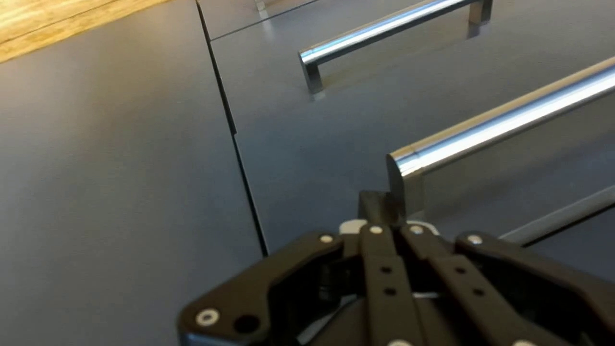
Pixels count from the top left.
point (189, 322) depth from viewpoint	3.2 inches
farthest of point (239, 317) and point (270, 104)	point (270, 104)
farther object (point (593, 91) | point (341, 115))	point (341, 115)
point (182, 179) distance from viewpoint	10.3 inches
